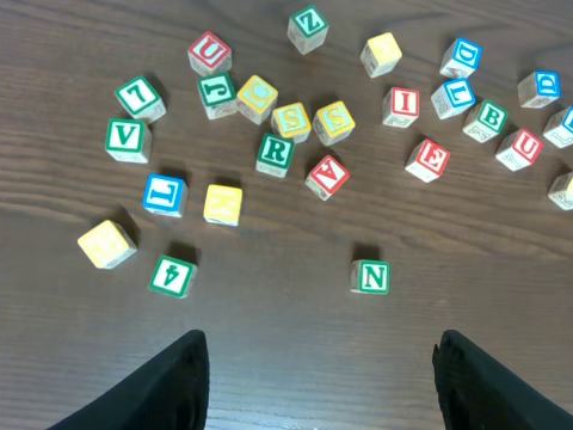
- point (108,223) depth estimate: 33.9cm
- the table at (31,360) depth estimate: 34.4cm
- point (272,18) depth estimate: 42.2cm
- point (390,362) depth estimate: 37.4cm
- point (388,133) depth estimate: 41.5cm
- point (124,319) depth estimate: 35.7cm
